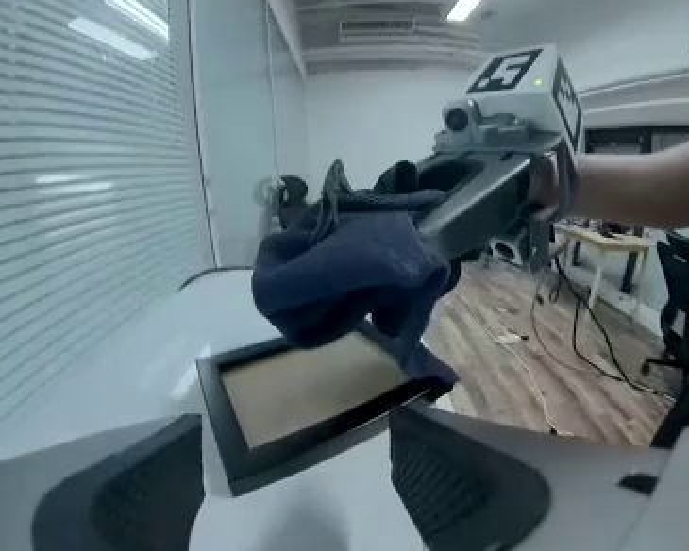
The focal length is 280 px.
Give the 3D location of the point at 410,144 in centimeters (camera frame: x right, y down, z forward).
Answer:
(79.3, -149.3, 311.8)

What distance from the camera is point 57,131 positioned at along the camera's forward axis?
0.863 ft

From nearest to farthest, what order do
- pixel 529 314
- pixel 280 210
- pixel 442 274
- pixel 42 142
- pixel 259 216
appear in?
1. pixel 442 274
2. pixel 42 142
3. pixel 259 216
4. pixel 280 210
5. pixel 529 314

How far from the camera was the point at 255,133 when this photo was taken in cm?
122.0

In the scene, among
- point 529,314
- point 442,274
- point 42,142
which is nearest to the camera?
point 442,274

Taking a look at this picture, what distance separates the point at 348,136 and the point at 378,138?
34.6 centimetres

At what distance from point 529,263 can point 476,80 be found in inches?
5.74

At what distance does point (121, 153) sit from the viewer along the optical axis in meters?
0.415

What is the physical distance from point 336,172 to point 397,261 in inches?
2.36

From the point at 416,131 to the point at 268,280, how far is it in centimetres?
349.8

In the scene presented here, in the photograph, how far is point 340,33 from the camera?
2.559 metres

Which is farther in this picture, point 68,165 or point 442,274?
point 68,165

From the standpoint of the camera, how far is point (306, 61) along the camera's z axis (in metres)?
2.779

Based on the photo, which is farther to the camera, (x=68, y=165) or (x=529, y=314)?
(x=529, y=314)

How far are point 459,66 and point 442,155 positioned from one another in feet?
12.760

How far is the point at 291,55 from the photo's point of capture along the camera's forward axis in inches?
81.84

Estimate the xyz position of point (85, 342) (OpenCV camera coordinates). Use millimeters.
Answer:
(-405, 114, 334)

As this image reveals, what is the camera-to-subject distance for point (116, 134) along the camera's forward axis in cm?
39.3

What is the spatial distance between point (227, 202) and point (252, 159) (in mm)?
360

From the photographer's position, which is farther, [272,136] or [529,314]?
[529,314]

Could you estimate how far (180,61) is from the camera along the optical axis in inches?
22.97

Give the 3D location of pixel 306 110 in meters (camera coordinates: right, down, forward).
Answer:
(-0.382, -1.907, 2.966)

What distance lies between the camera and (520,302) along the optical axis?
7.867 feet
